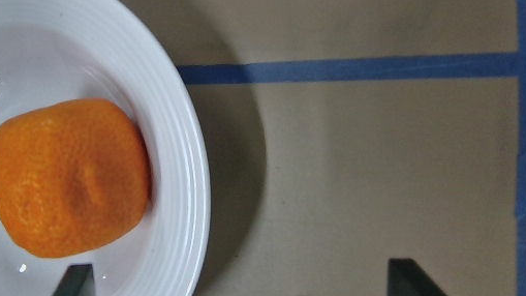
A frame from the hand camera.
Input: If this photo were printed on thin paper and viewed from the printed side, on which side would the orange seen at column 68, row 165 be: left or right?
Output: left
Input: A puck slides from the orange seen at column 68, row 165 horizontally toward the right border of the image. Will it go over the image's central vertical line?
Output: yes
